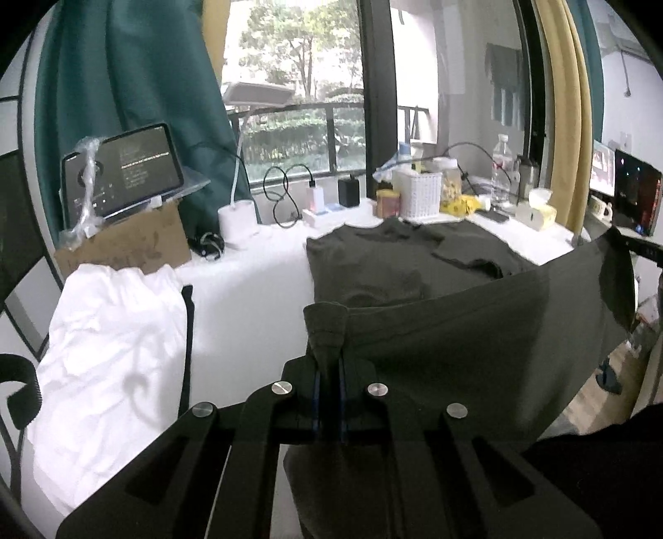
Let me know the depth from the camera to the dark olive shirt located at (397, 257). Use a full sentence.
The dark olive shirt located at (397, 257) lies at roughly 42.3 centimeters from the camera.
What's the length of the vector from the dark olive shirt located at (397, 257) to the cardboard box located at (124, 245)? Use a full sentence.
Between the dark olive shirt located at (397, 257) and the cardboard box located at (124, 245), the distance is 47.5 centimeters.
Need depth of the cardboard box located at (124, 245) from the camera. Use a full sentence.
The cardboard box located at (124, 245) is at a depth of 32.7 centimeters.
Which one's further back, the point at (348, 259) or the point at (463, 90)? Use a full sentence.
Of the point at (348, 259) and the point at (463, 90), the camera is farther from the point at (463, 90).
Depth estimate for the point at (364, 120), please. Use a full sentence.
The point at (364, 120) appears at a camera distance of 61.1 centimeters.
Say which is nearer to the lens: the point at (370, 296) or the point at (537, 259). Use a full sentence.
Between the point at (370, 296) and the point at (537, 259), the lens is nearest to the point at (370, 296).
